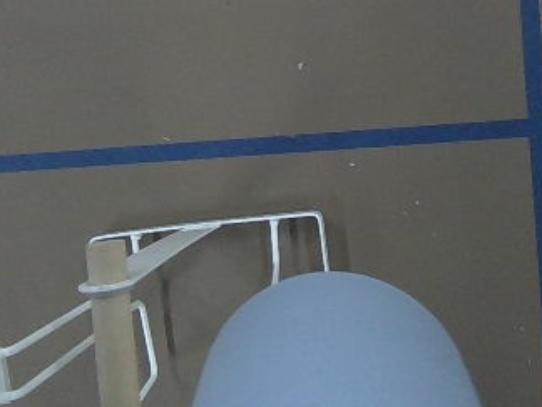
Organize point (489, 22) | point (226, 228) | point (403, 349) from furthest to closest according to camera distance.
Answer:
point (226, 228), point (489, 22), point (403, 349)

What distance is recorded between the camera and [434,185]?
423mm

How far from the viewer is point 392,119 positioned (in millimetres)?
423

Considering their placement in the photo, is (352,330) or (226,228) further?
(226,228)

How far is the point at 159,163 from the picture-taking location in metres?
0.443

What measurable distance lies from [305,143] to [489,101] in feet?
0.336

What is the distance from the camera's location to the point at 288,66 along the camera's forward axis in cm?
42.8

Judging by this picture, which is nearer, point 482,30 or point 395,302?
point 395,302

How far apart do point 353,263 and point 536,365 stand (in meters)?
0.111

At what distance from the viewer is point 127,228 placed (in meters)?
0.448

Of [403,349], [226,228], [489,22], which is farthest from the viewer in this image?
[226,228]

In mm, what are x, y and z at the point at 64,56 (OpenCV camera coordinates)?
(-119, -85, 445)

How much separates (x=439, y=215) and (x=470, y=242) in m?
0.022

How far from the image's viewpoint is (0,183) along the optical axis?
1.500ft

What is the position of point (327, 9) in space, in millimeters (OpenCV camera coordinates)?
(31, -107, 422)

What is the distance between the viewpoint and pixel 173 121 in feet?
1.443

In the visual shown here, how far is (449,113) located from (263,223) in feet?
0.390

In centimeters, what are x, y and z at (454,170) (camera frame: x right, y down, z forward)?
(10.0, -1.8, 42.0)

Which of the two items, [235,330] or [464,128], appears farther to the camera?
[464,128]

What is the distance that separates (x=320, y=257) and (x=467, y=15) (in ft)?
0.506

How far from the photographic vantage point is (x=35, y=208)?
0.455 metres

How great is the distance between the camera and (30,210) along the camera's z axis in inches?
17.95

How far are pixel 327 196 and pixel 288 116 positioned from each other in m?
0.050
